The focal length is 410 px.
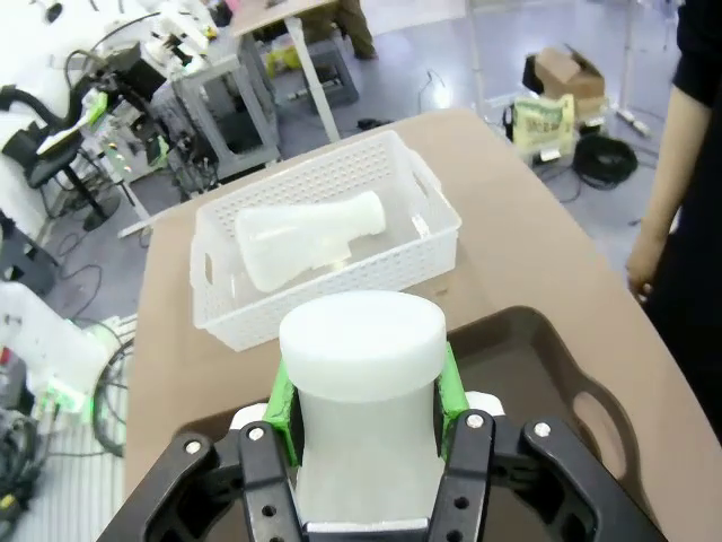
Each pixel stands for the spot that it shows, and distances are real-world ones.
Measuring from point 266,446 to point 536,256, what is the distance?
402mm

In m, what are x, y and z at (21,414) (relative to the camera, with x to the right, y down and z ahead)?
(-0.729, 0.285, 0.618)

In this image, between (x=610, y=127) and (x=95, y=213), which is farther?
(x=95, y=213)

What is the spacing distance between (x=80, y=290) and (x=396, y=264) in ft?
8.160

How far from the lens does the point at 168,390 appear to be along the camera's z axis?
17.22 inches

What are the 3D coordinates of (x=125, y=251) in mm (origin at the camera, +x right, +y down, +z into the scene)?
(-1467, -186, 2233)

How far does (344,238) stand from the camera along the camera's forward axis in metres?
0.477

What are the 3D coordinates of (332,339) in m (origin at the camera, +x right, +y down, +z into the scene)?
(-0.009, 0.017, 0.117)

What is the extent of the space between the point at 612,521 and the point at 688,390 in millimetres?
340

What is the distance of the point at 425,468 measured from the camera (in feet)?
0.411

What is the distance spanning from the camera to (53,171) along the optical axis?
2.160m

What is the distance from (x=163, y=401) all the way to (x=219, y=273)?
0.172 m

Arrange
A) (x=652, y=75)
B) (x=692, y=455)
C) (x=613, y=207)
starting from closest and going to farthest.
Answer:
(x=692, y=455) → (x=613, y=207) → (x=652, y=75)

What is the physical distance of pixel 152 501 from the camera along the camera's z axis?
0.076 metres

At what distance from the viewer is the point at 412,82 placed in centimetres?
265.8

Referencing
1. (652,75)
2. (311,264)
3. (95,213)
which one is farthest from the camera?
(95,213)

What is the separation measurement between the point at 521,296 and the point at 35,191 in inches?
155.27

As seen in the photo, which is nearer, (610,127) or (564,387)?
(564,387)

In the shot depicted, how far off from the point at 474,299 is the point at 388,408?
32.1 centimetres

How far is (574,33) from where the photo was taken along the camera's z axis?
9.115ft

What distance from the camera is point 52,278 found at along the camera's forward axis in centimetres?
228.5

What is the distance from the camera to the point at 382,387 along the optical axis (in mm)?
112

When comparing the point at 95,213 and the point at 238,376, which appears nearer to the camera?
the point at 238,376
